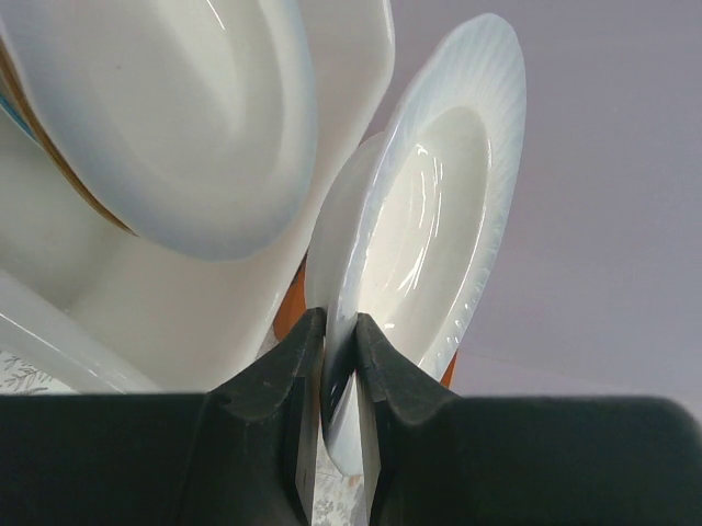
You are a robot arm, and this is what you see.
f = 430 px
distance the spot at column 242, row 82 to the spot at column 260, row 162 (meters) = 0.059
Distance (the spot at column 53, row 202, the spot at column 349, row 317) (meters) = 0.231
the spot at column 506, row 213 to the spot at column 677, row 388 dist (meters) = 0.934
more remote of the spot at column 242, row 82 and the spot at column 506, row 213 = spot at column 242, row 82
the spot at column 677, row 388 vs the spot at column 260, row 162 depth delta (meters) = 0.612
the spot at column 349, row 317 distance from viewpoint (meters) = 0.128
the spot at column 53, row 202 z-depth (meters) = 0.262
